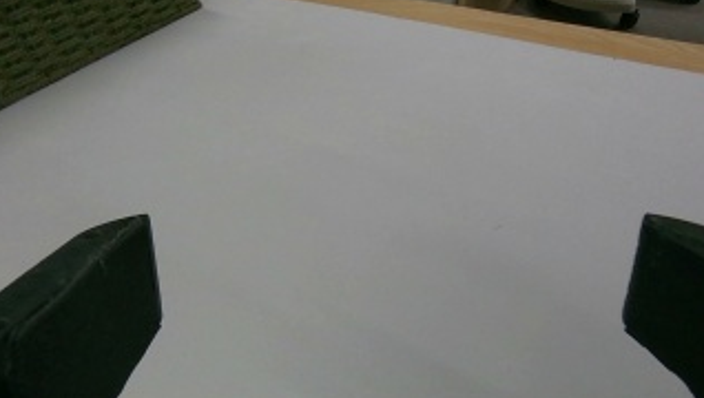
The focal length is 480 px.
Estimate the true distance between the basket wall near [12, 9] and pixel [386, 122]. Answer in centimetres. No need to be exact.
The vector from the basket wall near [12, 9] to pixel [386, 122] has a length of 32 cm.

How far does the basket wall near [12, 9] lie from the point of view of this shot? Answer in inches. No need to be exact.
From the lens, the basket wall near [12, 9] is about 15 in away.

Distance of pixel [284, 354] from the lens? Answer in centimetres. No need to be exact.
Pixel [284, 354] is at a depth of 22 cm.

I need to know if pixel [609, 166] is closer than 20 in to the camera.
Yes.

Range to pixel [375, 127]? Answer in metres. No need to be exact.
The estimated depth of pixel [375, 127] from the camera is 0.34 m.

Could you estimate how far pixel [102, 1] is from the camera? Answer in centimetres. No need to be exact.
Pixel [102, 1] lies at roughly 45 cm from the camera.

